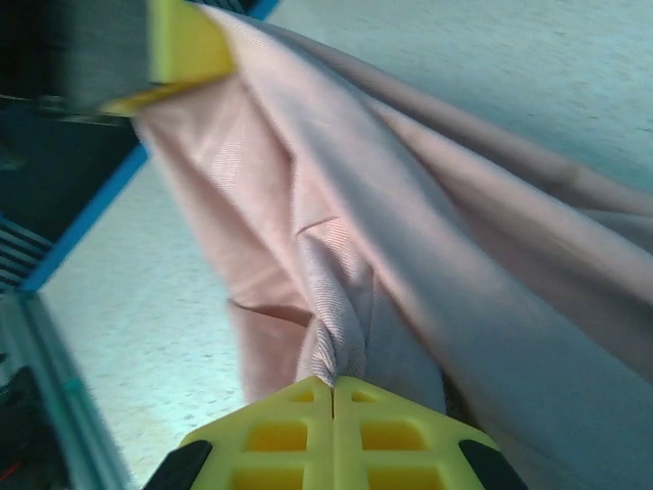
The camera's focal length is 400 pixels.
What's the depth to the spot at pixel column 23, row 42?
15.3 centimeters
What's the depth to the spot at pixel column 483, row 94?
36.4 centimeters
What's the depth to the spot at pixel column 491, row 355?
12.7 centimeters
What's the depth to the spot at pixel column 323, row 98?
14.4 centimeters
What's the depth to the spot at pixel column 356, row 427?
6.7 centimeters
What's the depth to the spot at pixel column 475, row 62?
38.8 centimeters
